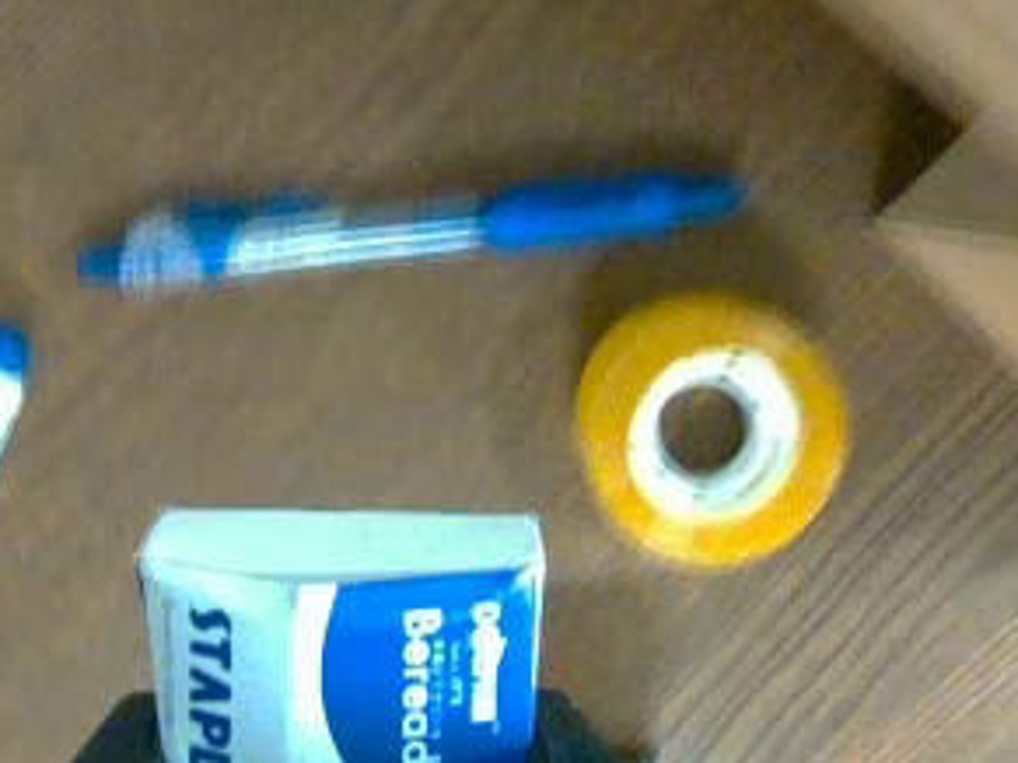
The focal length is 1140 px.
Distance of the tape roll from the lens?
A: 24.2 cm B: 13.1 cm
A
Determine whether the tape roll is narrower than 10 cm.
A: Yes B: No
A
